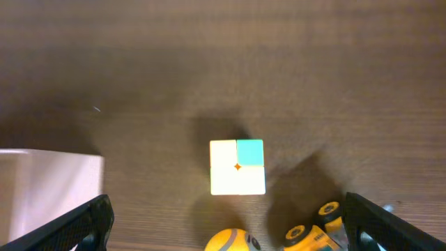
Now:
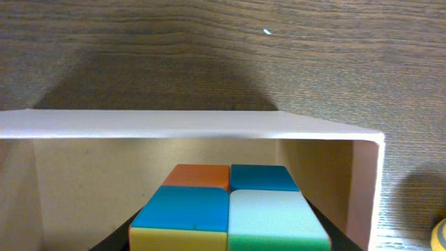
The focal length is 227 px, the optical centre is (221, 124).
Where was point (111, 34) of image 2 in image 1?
[10, 114]
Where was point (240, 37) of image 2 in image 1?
[81, 113]
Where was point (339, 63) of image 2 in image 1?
[140, 125]
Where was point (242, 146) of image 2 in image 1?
hidden
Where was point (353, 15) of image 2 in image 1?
[148, 98]
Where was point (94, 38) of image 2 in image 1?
[0, 117]
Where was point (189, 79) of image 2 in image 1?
[49, 138]
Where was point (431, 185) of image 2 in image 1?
[212, 210]
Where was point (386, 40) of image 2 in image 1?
[170, 110]
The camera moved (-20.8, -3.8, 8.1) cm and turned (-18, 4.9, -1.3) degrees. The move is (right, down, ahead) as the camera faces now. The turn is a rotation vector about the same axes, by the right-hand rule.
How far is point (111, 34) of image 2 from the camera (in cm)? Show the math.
In image 1: (10, 114)
Lens distortion: small
With the camera's turn undone = (10, 114) rotated by (18, -4.9, 1.3) degrees = (-47, 28)
Shift in x = -47 - 111 = -158 px
Pixels from centre = -47 - 221 = -268 px
Depth = (focal length · move right - pixels from centre · move ahead) / shift = (227 · (-20.8) - (-268) · 8.1) / (-158) = (-4721.6 - (-2170.8)) / (-158) = -2550.8 / (-158) = 16.1 cm
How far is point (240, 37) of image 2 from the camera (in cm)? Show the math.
In image 1: (81, 113)
Lens distortion: small
With the camera's turn undone = (81, 113) rotated by (18, -4.9, 1.3) degrees = (42, 31)
Shift in x = 42 - 240 = -198 px
Pixels from centre = 42 - 221 = -179 px
Depth = (focal length · move right - pixels from centre · move ahead) / shift = (227 · (-20.8) - (-179) · 8.1) / (-198) = (-4721.6 - (-1449.9)) / (-198) = -3271.7 / (-198) = 16.5 cm
